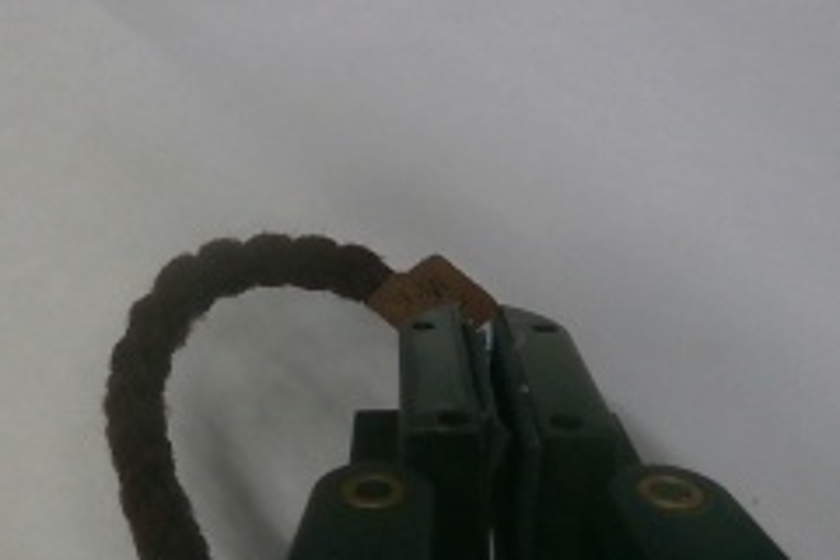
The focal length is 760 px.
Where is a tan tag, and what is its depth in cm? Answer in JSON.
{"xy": [435, 288], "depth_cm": 10.2}
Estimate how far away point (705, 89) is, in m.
0.168
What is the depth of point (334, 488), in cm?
7.2
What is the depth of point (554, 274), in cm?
14.8
